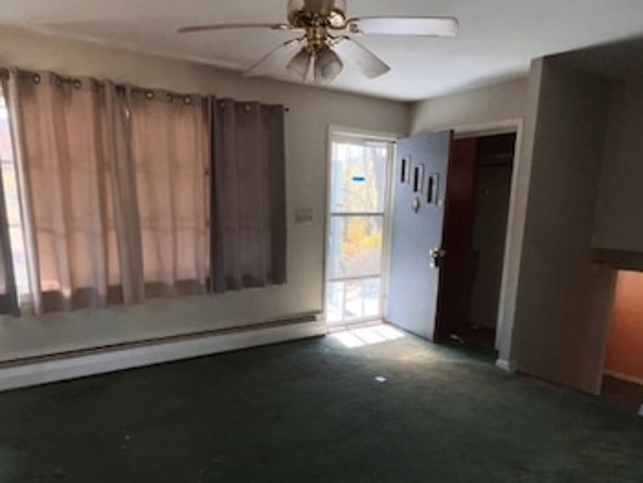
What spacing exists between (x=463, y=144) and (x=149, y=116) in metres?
3.01

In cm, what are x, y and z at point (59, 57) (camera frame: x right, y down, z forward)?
(-181, -122, 331)

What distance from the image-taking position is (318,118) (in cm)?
456

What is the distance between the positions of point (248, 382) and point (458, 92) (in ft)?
11.1

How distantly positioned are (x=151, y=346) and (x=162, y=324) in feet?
0.67

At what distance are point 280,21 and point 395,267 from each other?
2.78 metres

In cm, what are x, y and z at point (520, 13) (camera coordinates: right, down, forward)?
(112, -125, 282)

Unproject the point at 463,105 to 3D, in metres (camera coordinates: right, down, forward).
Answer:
(1.36, -1.25, 4.65)

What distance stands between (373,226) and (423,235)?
26.5 inches

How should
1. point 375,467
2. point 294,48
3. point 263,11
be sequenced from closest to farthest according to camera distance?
point 375,467 < point 263,11 < point 294,48

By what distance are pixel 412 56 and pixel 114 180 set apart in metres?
2.36

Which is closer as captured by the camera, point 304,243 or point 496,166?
point 304,243

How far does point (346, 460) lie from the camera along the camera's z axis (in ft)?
7.64

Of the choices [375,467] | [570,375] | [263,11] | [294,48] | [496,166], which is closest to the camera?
[375,467]

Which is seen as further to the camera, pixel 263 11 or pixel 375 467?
pixel 263 11

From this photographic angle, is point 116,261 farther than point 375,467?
Yes

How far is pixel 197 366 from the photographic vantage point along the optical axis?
3.69 m

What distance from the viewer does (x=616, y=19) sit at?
9.48ft

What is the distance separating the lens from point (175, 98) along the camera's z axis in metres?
3.69

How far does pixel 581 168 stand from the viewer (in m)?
4.08

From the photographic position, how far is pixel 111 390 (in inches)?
124

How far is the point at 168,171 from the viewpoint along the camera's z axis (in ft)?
12.1

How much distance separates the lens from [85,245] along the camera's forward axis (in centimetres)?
334
